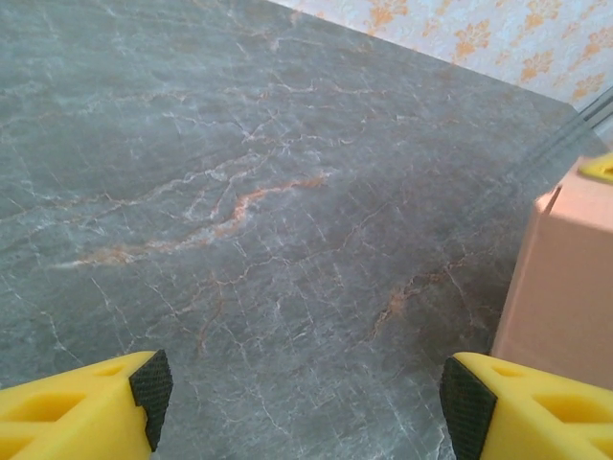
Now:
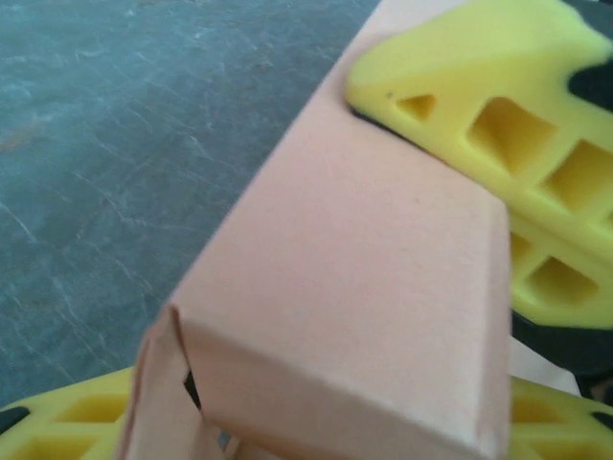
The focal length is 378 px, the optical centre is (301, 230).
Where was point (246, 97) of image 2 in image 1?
[424, 190]
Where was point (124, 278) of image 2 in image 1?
[365, 275]
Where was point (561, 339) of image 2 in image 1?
moved
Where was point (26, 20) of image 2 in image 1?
[316, 115]
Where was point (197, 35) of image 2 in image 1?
[398, 144]
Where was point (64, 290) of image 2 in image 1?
[338, 271]
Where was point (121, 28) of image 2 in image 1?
[359, 129]
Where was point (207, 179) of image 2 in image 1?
[404, 234]
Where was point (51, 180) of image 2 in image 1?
[330, 210]
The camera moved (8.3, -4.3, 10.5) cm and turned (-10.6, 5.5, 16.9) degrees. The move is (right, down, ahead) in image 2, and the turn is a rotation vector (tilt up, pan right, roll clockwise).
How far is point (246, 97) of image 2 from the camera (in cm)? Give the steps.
In image 1: (424, 190)
Lens distortion: small
With the camera's turn undone = (424, 190) rotated by (10.6, -5.5, -16.9) degrees = (363, 90)
Parallax in x = 363 - 246 = 117 px
Pixels from centre = 363 - 301 = 62 px
Depth = (focal length · move right - pixels from centre · move ahead) / parallax = (378 · 8.3 - 62 · 10.5) / 117 = (3137.4 - 651) / 117 = 2486.4 / 117 = 21.3 cm
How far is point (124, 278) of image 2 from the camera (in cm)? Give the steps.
In image 1: (365, 275)
Lens distortion: small
With the camera's turn undone = (365, 275) rotated by (10.6, -5.5, -16.9) degrees = (328, 191)
Parallax in x = 328 - 124 = 204 px
Pixels from centre = 328 - 301 = 27 px
Depth = (focal length · move right - pixels from centre · move ahead) / parallax = (378 · 8.3 - 27 · 10.5) / 204 = (3137.4 - 283.5) / 204 = 2853.9 / 204 = 14.0 cm
